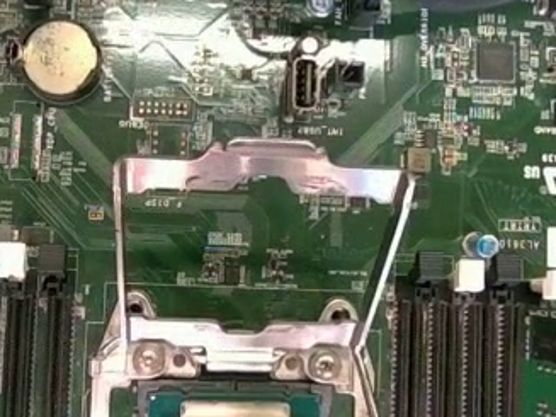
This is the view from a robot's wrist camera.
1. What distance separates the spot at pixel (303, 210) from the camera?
18.8 centimeters
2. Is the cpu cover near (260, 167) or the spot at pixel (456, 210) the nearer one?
The cpu cover near (260, 167)
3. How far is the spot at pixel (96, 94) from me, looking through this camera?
18.1 centimeters
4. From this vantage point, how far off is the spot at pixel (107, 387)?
17.4 centimeters
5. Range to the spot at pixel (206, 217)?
18.3 centimeters
